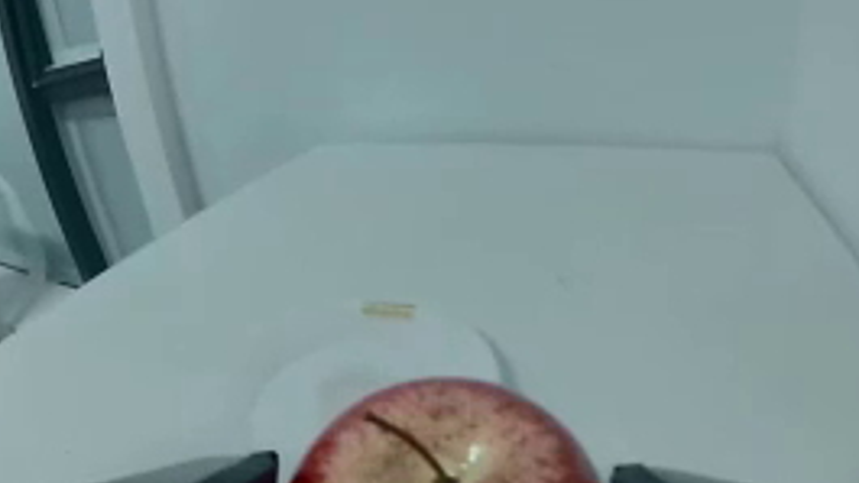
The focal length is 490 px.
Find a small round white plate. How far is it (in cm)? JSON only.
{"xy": [380, 345], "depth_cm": 27.7}
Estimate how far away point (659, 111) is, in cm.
53.3
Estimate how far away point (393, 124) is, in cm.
65.4
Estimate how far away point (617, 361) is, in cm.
25.1
